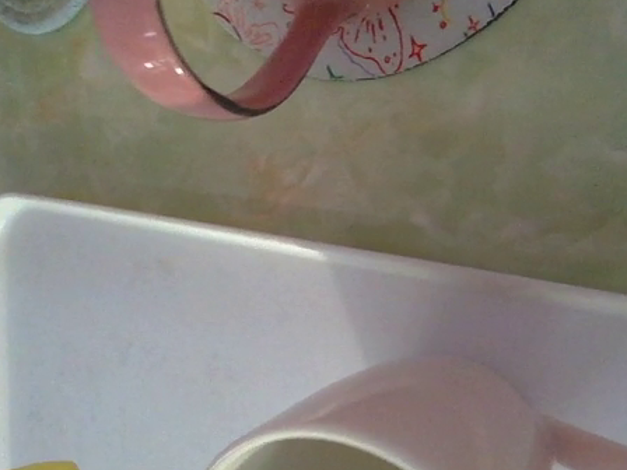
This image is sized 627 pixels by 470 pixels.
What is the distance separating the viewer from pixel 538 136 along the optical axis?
0.18m

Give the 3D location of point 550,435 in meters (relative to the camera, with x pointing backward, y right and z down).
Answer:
(-0.178, 0.081, 0.069)

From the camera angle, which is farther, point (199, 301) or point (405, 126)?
point (199, 301)

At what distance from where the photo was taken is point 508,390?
17.7cm

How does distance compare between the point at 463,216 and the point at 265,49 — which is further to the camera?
the point at 265,49

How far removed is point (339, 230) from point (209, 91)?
10.3 cm

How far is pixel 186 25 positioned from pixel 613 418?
22.9 cm

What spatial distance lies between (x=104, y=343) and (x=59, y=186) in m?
0.09

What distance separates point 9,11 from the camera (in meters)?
0.29

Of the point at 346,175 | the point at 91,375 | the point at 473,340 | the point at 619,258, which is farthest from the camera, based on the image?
the point at 91,375

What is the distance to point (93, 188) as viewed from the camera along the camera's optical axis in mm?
282

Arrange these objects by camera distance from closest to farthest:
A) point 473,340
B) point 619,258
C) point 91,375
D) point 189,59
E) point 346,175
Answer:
1. point 619,258
2. point 473,340
3. point 346,175
4. point 189,59
5. point 91,375

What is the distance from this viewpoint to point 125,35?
0.12 m

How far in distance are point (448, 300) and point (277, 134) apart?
96 millimetres

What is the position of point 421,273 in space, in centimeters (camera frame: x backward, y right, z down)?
(-19.7, 4.0, 1.4)

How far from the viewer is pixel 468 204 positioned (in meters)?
0.19

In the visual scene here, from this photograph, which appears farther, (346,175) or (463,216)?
(346,175)

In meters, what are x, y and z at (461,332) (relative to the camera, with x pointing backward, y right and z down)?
(-0.192, 0.053, 0.035)

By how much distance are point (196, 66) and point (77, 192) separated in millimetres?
97

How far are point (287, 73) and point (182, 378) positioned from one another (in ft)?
0.54

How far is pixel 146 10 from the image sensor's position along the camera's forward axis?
0.11 m

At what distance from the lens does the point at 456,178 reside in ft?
0.63

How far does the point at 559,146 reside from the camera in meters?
0.18
